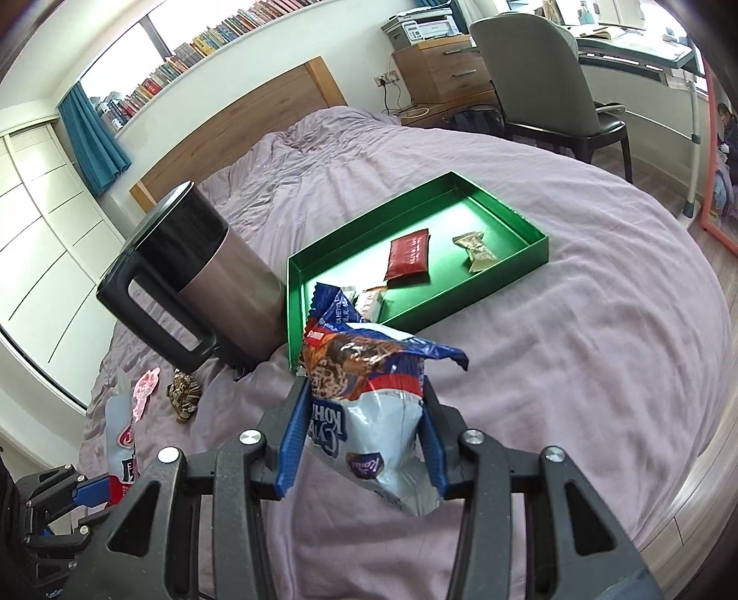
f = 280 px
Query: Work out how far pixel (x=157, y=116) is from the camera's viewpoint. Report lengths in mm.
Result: That's 1172 mm.
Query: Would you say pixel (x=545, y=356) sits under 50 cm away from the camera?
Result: yes
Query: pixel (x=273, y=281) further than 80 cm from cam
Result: no
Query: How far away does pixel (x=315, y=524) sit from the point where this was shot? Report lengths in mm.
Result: Its depth is about 181 mm.
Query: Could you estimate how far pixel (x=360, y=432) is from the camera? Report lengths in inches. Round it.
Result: Its depth is about 3 in.
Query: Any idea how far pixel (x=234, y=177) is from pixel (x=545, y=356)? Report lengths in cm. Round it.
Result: 153 cm or so.
